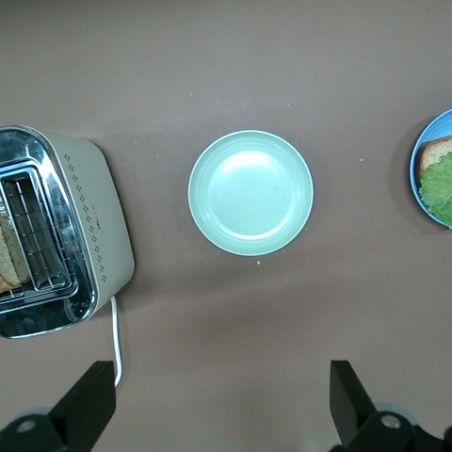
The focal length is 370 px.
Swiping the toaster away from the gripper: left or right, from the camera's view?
left
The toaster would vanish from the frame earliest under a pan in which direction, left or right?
right
